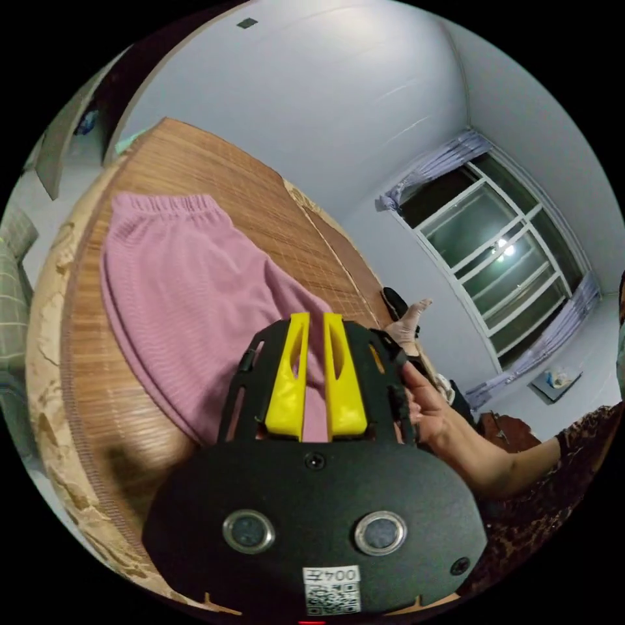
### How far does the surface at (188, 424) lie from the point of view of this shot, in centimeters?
11.7cm or so.

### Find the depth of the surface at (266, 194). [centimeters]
Roughly 59.1cm.

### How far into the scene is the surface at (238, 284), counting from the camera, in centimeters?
Roughly 23.7cm.

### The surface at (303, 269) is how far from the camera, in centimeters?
About 46.0cm.

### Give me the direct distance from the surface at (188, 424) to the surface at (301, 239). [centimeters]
57.4cm

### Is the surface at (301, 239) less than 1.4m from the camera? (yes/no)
Yes.

